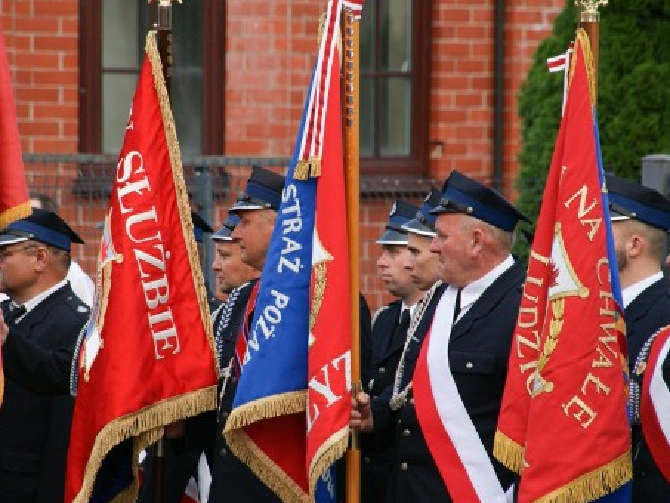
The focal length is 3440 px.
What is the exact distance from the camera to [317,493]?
12.8m

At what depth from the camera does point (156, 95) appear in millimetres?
13472

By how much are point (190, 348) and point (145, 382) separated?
0.77 feet

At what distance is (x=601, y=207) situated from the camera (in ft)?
39.0

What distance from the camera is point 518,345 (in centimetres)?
1202

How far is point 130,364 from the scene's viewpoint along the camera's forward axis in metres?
13.2

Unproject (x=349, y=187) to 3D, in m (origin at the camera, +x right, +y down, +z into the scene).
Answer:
(0.05, -0.24, 12.80)

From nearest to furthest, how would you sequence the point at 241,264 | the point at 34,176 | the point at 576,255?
1. the point at 576,255
2. the point at 241,264
3. the point at 34,176

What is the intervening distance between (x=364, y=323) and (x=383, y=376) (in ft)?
4.30

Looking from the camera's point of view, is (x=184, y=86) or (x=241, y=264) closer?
(x=241, y=264)

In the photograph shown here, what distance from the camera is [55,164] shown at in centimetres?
2225

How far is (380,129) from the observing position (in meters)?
26.2

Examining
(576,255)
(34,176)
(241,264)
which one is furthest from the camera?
(34,176)

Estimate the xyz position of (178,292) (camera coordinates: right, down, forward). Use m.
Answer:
(-0.61, 0.16, 13.39)

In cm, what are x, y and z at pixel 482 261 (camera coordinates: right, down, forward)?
(56, 4, 1294)

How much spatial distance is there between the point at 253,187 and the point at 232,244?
1462 millimetres

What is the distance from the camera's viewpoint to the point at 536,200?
21947 mm

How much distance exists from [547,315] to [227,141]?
13.6m

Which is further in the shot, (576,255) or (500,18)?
(500,18)

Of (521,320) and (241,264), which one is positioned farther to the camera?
(241,264)

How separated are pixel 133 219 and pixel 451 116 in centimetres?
1261

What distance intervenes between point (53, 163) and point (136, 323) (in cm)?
889

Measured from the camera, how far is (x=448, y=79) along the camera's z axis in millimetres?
25836
